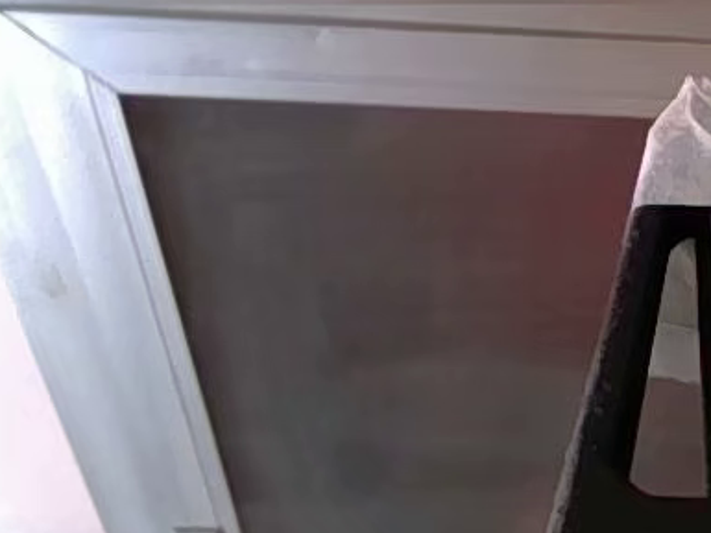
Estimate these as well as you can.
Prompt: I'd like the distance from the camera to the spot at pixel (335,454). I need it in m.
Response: approx. 0.592 meters

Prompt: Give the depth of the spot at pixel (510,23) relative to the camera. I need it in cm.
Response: approx. 38.7 centimeters

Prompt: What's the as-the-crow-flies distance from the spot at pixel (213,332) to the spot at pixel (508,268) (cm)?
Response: approx. 14.2 centimeters

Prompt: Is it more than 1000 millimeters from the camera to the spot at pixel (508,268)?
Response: nope

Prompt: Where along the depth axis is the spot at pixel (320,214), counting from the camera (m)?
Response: approx. 0.474 meters

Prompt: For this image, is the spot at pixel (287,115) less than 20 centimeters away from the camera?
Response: nope

